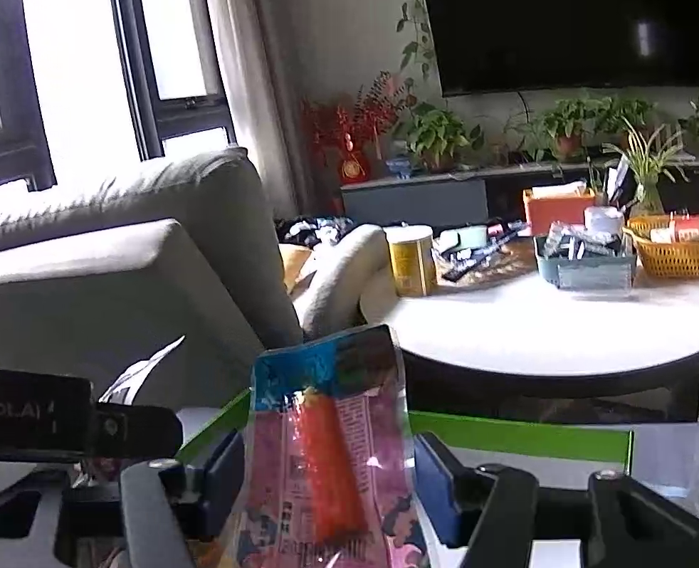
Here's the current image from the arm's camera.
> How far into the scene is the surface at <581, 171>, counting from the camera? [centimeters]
212.7 cm
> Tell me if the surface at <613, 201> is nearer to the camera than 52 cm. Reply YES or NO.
NO
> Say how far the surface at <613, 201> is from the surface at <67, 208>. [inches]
44.7 in
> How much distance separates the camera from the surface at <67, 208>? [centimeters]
66.3 cm
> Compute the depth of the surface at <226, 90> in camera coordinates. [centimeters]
232.0 cm
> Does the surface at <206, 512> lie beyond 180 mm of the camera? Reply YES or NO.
NO
